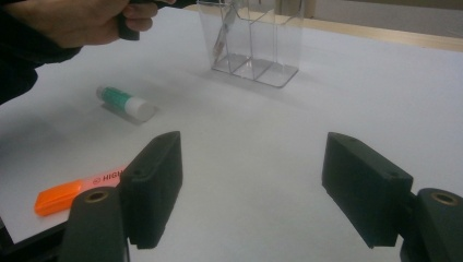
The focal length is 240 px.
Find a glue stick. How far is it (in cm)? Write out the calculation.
Location: (133, 106)
Opposite edges: (121, 109), (129, 94)
Size in pixels = √((129 - 121)² + (109 - 94)²) = 17 px
True size ≈ 2.2 cm
Depth = focal length × true size / size in pixels = 240 × 2.2 / 17 = 31.1 cm
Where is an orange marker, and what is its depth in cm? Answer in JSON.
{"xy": [55, 199], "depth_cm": 21.6}
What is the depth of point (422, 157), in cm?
21.7
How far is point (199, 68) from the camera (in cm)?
38.5
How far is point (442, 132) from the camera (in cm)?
23.4
